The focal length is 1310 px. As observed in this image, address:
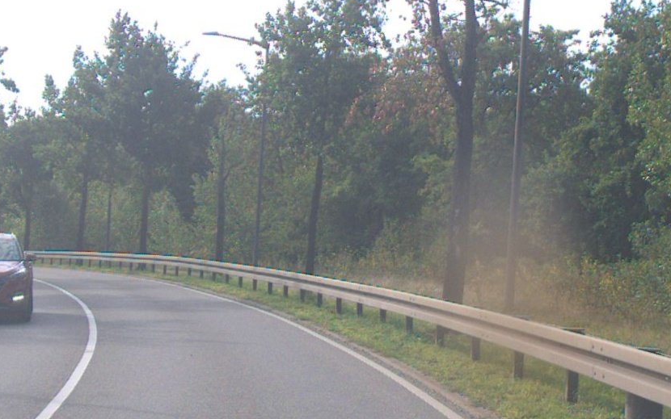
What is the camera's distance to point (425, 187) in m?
55.1

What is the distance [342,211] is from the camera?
61248mm

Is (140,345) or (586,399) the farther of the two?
(140,345)

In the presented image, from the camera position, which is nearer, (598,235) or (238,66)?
(238,66)

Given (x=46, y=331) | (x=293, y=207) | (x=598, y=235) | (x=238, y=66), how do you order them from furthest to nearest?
(x=293, y=207) → (x=598, y=235) → (x=238, y=66) → (x=46, y=331)

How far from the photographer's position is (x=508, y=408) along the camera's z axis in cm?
1151

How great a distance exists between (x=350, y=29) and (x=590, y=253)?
1586cm

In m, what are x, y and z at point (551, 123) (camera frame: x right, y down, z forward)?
(9.02, -3.41, 54.34)

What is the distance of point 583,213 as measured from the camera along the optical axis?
4528 cm

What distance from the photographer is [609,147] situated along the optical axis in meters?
44.2

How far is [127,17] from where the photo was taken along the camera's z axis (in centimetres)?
5545

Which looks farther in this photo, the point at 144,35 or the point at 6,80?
the point at 144,35

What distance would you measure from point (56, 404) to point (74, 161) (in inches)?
2120

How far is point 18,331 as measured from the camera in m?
23.6

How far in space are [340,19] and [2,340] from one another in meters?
13.8

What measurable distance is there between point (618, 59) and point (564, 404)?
34.7 m

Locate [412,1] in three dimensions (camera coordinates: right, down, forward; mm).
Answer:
(1198, -3084, 20275)

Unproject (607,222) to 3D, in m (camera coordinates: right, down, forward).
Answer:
(9.03, 0.41, 43.16)

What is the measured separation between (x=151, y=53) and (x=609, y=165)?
20217 millimetres

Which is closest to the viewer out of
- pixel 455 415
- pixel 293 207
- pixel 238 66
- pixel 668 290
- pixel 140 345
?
pixel 455 415

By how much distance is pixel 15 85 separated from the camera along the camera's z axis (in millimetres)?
40126

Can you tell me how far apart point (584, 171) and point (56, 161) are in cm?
2640

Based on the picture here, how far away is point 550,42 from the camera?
57022mm
